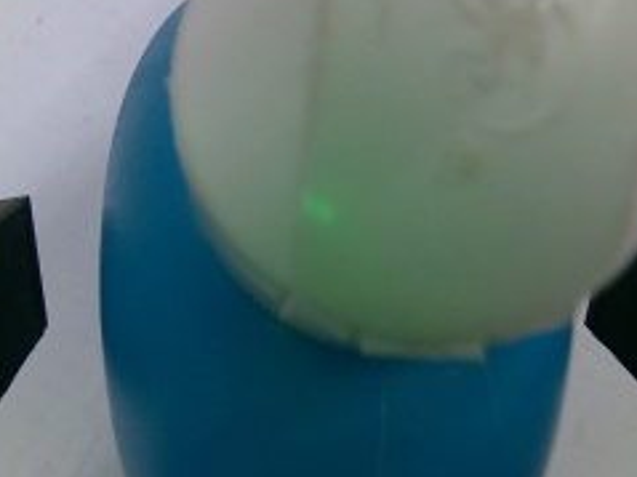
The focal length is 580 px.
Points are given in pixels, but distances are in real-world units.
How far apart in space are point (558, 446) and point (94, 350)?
173mm

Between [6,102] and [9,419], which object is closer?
[9,419]

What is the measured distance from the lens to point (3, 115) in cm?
22.0

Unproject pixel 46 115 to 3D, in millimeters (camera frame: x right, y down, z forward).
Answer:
(-110, -50, 222)

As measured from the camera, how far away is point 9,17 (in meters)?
0.229

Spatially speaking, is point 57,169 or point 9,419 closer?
point 9,419

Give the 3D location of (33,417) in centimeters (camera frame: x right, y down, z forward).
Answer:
(-10.0, 6.3, 19.7)

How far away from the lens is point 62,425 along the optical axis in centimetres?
19.9

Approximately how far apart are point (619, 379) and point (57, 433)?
0.210 meters

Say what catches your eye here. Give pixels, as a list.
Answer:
- bottle [326, 393]

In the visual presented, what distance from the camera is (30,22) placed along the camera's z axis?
23.0 cm

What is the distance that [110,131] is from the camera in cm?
22.5

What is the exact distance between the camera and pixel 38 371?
20.1cm

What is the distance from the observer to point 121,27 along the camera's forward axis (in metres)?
0.236

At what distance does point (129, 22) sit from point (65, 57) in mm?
31

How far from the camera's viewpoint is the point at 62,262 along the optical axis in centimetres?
21.1
